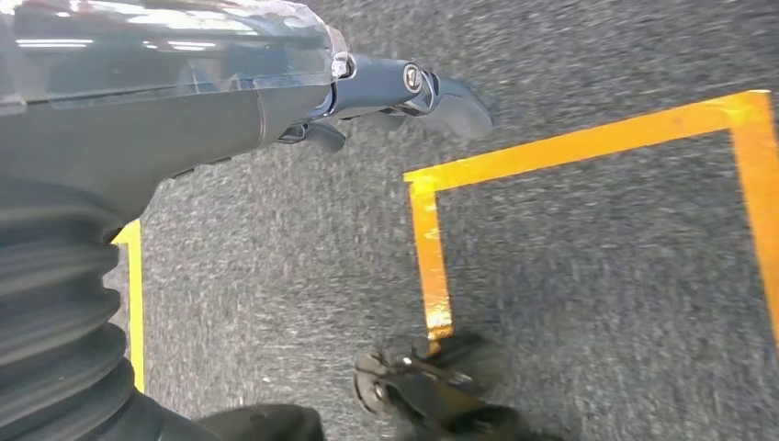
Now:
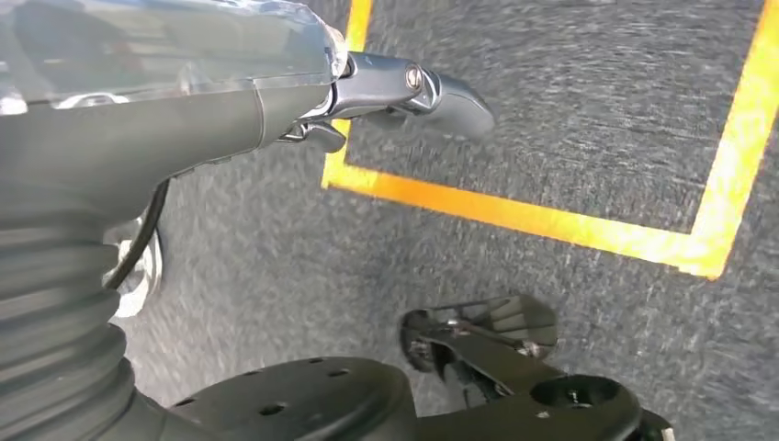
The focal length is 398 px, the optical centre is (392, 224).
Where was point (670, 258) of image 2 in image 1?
hidden
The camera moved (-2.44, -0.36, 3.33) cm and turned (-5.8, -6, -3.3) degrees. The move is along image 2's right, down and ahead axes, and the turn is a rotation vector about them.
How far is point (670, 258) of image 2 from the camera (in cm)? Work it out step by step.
Same point in image 1: hidden, so can't triangulate
Estimated depth ≈ 35.2 cm
